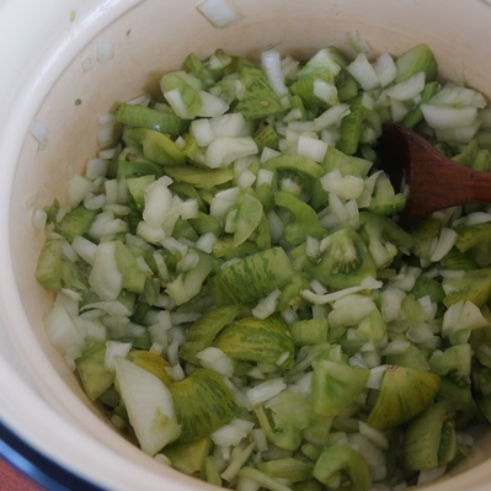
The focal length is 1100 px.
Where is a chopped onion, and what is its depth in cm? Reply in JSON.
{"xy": [275, 70], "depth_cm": 46.6}
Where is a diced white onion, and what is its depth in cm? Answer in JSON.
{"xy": [106, 273], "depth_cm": 42.3}
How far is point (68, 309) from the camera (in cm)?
42.1
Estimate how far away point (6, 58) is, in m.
0.396
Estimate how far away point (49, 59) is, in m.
0.414
